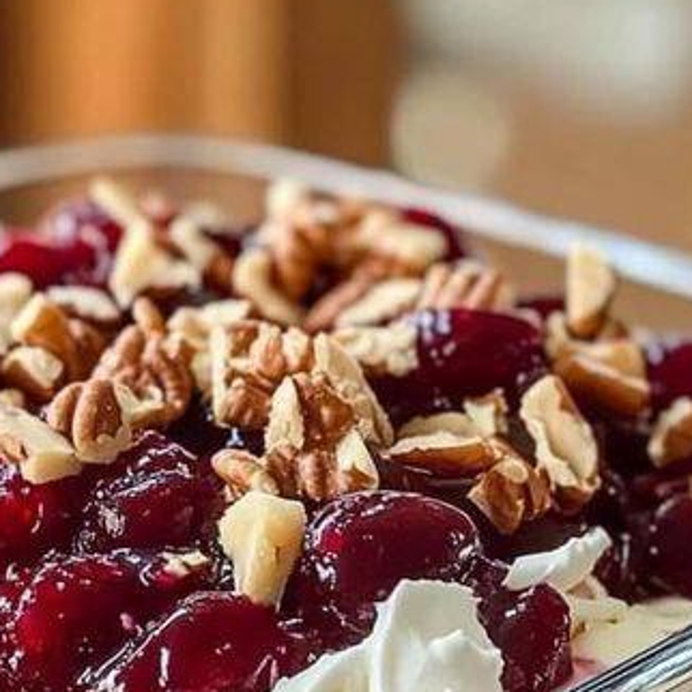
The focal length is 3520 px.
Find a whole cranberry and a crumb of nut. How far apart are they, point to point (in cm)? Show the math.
Whole cranberry: at (185, 682), depth ≈ 35.3 cm
Crumb of nut: at (561, 441), depth ≈ 39.6 cm
Gap in the image plane ≈ 4.9 cm
Depth gap = 39.6 - 35.3 = 4.3 cm
Total distance = √(gap in the image plane² + depth gap²) = √(4.9² + 4.3²) = 6.5 cm
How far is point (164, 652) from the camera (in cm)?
35.4
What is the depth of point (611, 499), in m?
0.40
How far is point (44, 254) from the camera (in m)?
0.45
